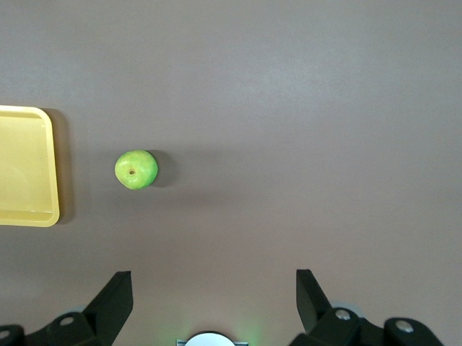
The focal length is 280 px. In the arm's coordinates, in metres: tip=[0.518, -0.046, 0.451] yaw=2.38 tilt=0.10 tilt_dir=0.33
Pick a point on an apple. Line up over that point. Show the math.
Apple: pixel (135, 169)
Going straight down, the gripper lands at: (235, 158)
Error right in the image ~ -0.194 m
Error up in the image ~ -0.008 m
Image right, in the arm's axes = (cos(yaw), sin(yaw)) = (cos(2.38), sin(2.38)) = (-0.724, 0.690)
Image up, in the arm's axes = (-sin(yaw), cos(yaw)) = (-0.690, -0.724)
Move = error right * image right + error up * image up = -0.194 * (-0.724, 0.690) + (-0.008) * (-0.690, -0.724) = (0.146, -0.128) m
Target = tip + move = (0.518, -0.046) + (0.146, -0.128) = (0.664, -0.174) m
Distance to move = sqrt(0.146**2 + (-0.128)**2) = 0.194 m
Lined up already (within 0.02 m)? 0.194 >= 0.02, so no
